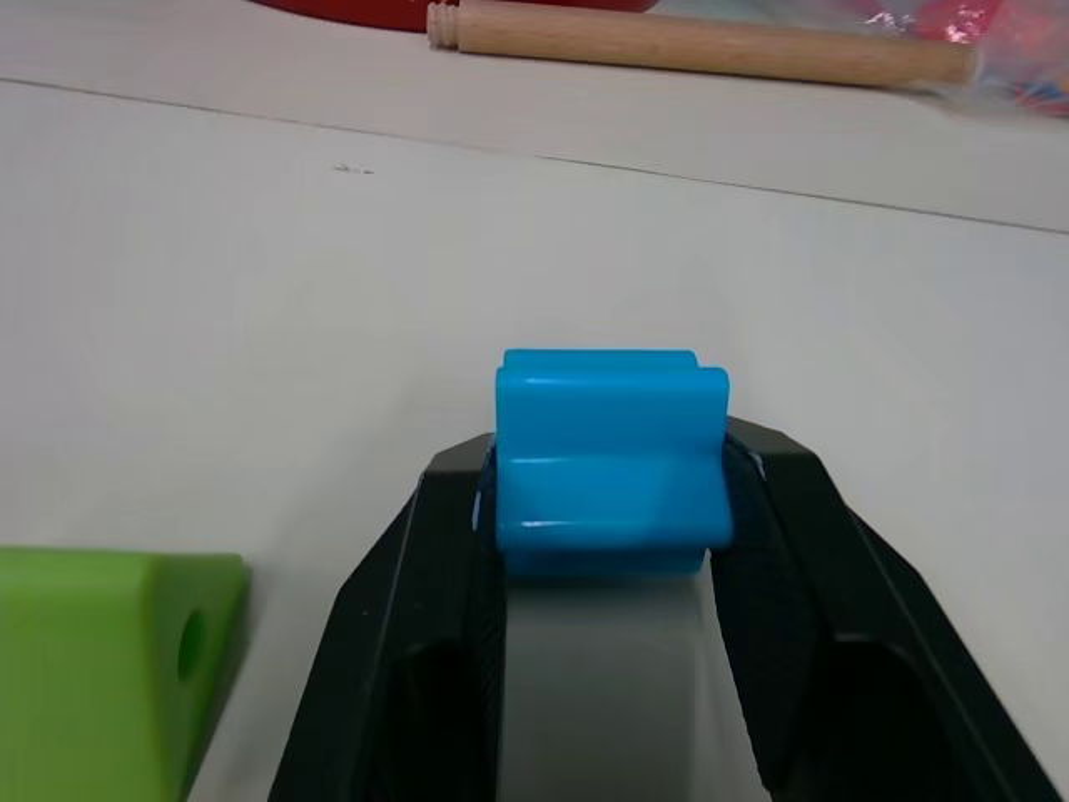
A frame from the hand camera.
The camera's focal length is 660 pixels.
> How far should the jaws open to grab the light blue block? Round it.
3 centimetres
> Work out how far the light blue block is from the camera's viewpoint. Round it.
9 centimetres
